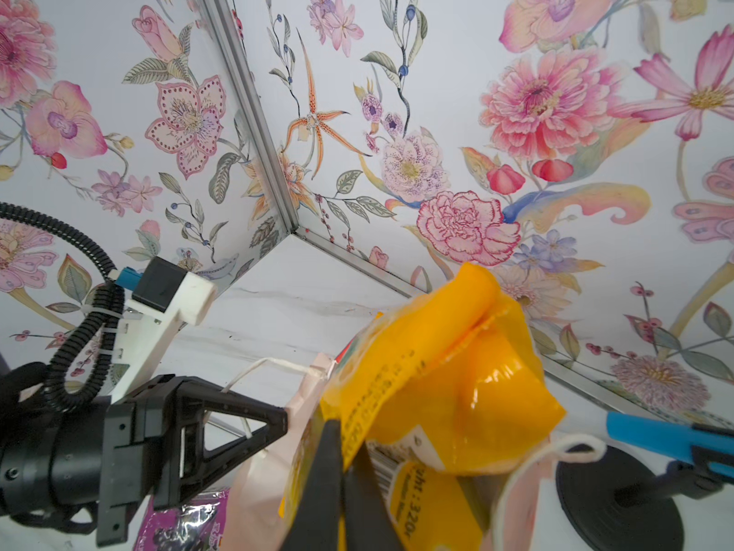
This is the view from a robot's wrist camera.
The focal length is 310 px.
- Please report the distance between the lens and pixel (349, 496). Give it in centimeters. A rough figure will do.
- 7 centimeters.
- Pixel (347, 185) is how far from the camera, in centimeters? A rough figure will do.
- 59 centimeters.
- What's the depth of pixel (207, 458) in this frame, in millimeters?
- 216 millimeters.
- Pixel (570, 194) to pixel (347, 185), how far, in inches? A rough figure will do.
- 14 inches.
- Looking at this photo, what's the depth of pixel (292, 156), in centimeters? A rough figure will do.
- 64 centimeters.
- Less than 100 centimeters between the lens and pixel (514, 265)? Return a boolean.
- True
